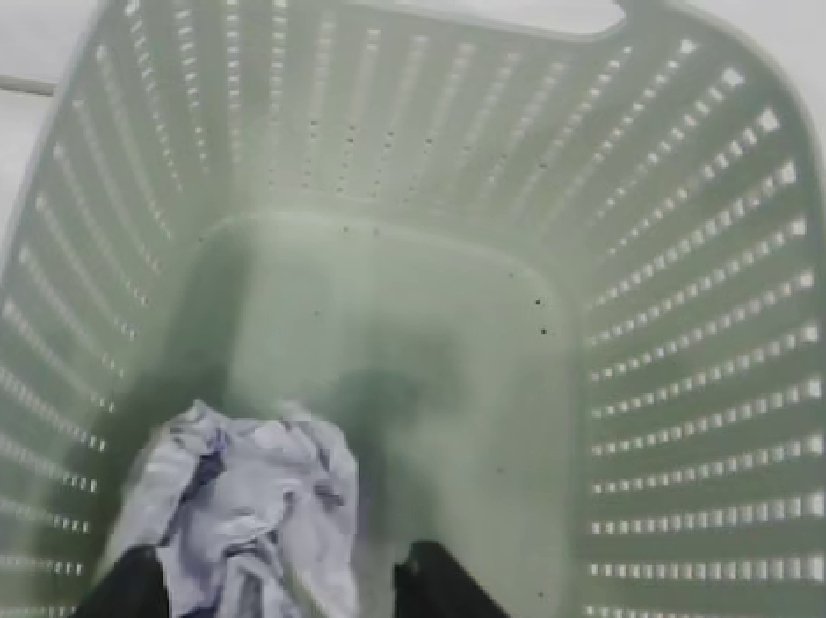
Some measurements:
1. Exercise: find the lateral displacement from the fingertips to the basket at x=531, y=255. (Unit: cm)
right 7.5 centimeters
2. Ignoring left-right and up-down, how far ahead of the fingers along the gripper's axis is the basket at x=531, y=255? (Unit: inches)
5.5 inches
